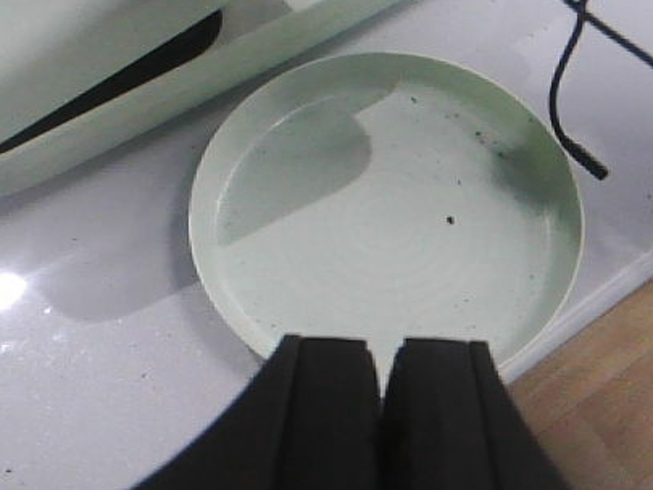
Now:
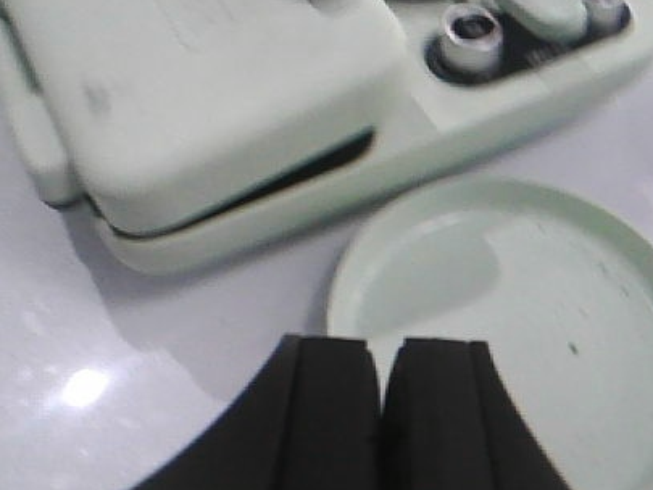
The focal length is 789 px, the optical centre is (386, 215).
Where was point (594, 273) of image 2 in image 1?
[470, 144]
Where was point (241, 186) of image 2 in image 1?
[66, 94]
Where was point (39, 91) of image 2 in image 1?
out of view
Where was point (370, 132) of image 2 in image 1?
[218, 17]
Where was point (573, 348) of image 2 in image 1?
[449, 220]
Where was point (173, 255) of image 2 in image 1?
[4, 177]
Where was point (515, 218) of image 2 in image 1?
[386, 92]
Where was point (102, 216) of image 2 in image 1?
out of view
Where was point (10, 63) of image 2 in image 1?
out of view
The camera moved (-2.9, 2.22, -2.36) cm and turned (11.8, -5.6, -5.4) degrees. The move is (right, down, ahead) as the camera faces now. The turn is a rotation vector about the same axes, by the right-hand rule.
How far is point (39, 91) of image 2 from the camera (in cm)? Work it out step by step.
Match in image 1: out of view, so can't triangulate
Depth by eye ≈ 38.8 cm
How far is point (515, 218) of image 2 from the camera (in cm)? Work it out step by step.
Match in image 1: (386, 92)
Lens distortion: small
Without the rotation = (386, 92) rotated by (-11.8, 5.6, 5.4) degrees = (467, 259)
Shift in x = 467 − 515 = -48 px
Pixels from centre = 467 − 386 = 81 px
Depth = (focal length × move right − pixels from centre × move ahead) / shift = (789 × (-2.9) − 81 × (-2.36)) / (-48) = (-2288.1 − (-191.16)) / (-48) = -2096.94 / (-48) = 43.7 cm
